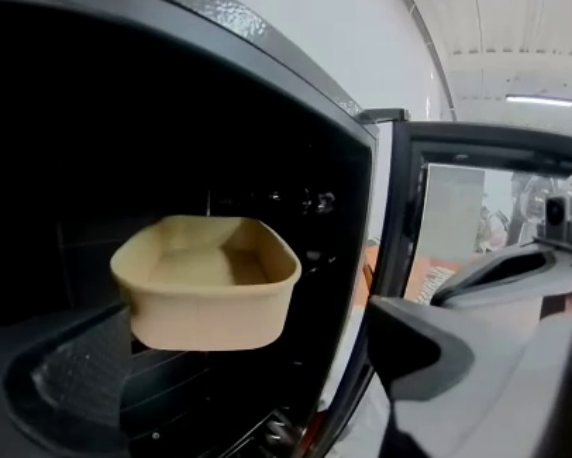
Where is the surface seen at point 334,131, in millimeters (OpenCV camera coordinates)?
(43, -81, 170)

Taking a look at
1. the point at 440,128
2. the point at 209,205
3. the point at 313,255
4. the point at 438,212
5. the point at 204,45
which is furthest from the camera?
the point at 209,205

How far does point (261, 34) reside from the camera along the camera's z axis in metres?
0.074

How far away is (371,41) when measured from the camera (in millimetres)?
884

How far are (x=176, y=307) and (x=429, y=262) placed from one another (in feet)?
0.910

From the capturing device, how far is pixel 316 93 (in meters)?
0.121

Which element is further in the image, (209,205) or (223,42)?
(209,205)

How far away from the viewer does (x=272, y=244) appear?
19.0 centimetres

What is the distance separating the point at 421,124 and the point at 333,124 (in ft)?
0.433

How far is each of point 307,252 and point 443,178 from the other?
196mm

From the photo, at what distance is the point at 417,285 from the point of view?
258 millimetres

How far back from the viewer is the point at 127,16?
3.3cm

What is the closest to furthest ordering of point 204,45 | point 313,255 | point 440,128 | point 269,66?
point 204,45, point 269,66, point 440,128, point 313,255

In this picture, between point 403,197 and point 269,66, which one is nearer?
point 269,66

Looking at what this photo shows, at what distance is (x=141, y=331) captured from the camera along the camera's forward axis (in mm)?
102

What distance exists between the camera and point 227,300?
9.7 cm

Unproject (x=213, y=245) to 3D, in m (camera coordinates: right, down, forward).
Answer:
(-0.088, 0.022, 0.250)

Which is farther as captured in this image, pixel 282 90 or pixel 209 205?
pixel 209 205

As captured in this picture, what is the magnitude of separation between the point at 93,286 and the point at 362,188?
0.443 metres

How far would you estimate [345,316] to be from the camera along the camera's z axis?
0.303 meters

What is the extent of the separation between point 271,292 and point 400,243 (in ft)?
0.655

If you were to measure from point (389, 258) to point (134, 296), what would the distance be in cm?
25.3

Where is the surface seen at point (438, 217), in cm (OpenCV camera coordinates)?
(18.5, -0.9, 23.8)
